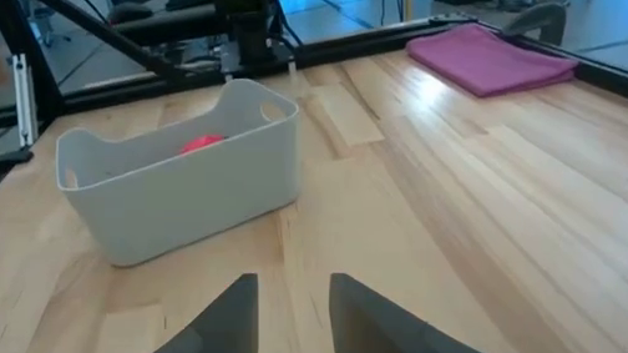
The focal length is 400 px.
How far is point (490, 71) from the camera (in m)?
0.513
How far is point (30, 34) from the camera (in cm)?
62.3
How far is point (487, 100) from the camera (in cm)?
47.0
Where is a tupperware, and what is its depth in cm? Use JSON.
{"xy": [182, 177], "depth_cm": 29.8}
